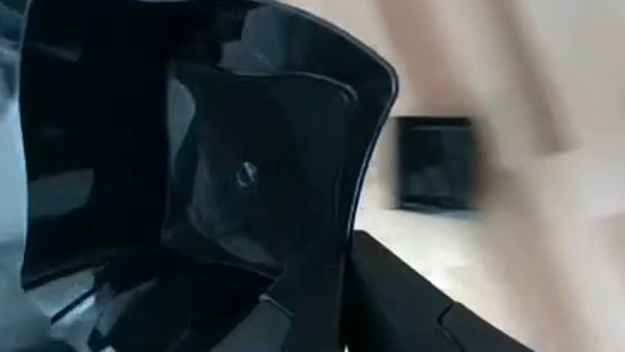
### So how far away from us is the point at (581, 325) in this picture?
roughly 31.3 centimetres

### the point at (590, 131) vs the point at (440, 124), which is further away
the point at (440, 124)

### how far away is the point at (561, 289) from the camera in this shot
roughly 31.9 centimetres

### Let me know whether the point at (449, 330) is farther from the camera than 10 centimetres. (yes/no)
no

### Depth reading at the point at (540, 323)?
roughly 32.9 centimetres

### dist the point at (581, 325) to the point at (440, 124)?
roughly 14.1 centimetres

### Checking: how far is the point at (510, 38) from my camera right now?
roughly 31.9 centimetres

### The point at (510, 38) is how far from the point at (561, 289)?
roughly 14.8 centimetres

